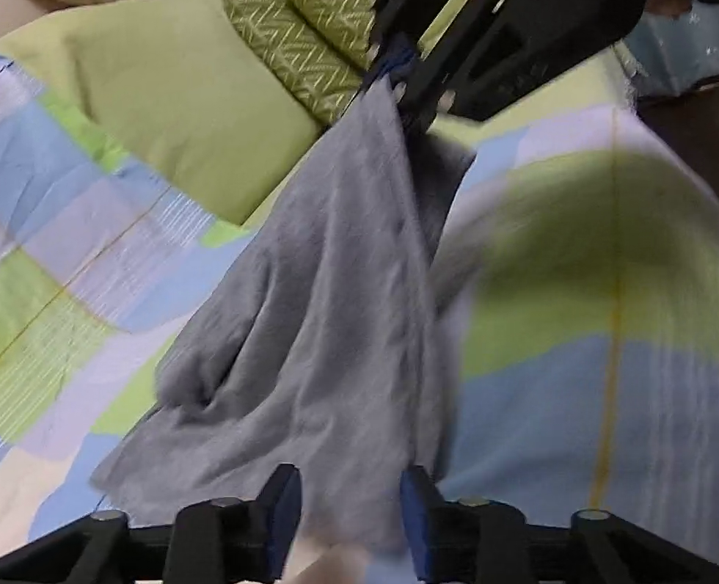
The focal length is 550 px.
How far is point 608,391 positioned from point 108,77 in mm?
740

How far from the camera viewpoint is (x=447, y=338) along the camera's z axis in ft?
0.763

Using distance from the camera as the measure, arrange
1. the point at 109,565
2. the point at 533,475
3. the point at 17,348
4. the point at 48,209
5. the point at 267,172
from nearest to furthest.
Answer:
1. the point at 109,565
2. the point at 533,475
3. the point at 17,348
4. the point at 48,209
5. the point at 267,172

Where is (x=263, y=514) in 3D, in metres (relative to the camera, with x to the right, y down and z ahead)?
(-0.018, 0.042, 0.097)

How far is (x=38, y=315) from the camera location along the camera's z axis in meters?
0.498

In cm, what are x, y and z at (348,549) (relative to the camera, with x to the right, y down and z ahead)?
(-0.3, 7.8, 15.4)

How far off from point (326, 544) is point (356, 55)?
96.2 centimetres

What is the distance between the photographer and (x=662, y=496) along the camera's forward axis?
12.6 cm

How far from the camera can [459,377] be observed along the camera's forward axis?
20.7 cm

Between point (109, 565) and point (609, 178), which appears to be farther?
point (609, 178)

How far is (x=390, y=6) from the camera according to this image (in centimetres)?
20.6

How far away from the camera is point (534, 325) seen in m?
0.208

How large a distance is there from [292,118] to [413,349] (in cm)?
86.4

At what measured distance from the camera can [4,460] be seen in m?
0.394

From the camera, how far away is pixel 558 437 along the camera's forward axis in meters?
0.157

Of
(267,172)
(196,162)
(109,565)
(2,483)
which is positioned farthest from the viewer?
(267,172)

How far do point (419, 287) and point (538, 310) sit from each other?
5.5 centimetres

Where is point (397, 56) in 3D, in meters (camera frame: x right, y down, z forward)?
(0.015, -0.096, 0.209)

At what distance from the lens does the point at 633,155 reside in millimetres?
283

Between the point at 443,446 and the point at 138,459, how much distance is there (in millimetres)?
163

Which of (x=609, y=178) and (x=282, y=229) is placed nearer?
(x=282, y=229)

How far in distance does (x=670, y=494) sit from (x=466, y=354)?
0.105 meters

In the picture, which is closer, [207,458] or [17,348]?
[207,458]
